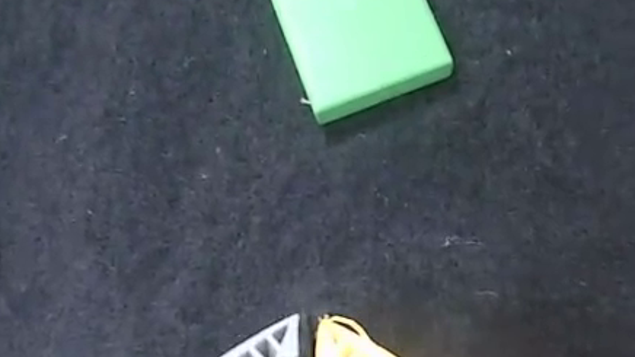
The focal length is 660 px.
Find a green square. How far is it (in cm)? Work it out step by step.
Location: (360, 32)
Endpoints: (293, 59), (430, 6)
Span in pixels = √((430 - 293)² + (59 - 6)²) = 147 px
Physical span ≈ 3.5 cm
Depth = focal length · physical span / span in pixels = 660 · 3.5 / 147 = 15.7 cm
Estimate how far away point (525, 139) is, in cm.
15.6
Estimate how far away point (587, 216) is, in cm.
15.1
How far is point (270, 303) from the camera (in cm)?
15.3
